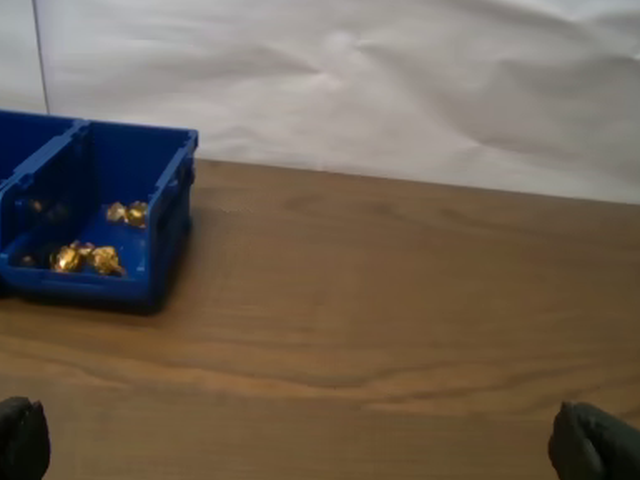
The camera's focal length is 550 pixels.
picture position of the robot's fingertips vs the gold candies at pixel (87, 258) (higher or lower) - lower
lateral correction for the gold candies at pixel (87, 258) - left
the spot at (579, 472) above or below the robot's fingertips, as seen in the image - below
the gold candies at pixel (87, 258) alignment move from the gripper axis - left by 165 mm; down by 129 mm
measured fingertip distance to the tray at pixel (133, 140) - 405 mm
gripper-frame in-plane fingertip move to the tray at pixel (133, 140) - left by 152 mm; down by 72 mm
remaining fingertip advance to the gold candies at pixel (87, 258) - 269 mm
